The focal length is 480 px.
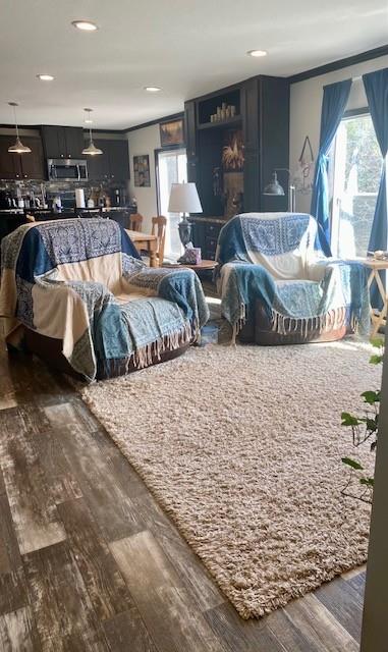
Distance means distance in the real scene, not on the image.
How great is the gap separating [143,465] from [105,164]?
8809 mm

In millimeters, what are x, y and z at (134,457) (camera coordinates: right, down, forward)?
(-289, 645, 2367)

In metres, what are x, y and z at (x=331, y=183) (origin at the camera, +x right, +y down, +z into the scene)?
(1.40, -1.45, 4.95)

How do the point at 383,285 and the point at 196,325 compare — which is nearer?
the point at 196,325

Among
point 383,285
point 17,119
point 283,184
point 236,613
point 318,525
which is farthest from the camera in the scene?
point 17,119

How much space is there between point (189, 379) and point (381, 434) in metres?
2.40

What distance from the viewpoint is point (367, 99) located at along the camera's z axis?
14.2ft

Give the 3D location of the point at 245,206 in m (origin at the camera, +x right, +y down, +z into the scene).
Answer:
(0.61, -1.40, 5.65)

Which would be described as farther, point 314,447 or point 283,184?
point 283,184

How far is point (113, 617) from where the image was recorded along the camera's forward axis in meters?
1.51

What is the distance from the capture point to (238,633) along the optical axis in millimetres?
1451

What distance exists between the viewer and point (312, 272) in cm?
429

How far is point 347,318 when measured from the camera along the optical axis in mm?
4113

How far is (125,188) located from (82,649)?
32.4ft

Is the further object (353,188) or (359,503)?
(353,188)

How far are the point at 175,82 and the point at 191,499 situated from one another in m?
4.85

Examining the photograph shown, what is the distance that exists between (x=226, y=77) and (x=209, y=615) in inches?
203

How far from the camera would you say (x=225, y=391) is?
3.09m

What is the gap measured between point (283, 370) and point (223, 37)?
8.67ft

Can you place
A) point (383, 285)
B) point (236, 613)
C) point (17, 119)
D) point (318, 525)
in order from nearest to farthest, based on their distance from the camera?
1. point (236, 613)
2. point (318, 525)
3. point (383, 285)
4. point (17, 119)

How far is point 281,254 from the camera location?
437cm

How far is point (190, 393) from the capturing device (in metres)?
3.08

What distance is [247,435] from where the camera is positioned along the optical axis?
8.34ft
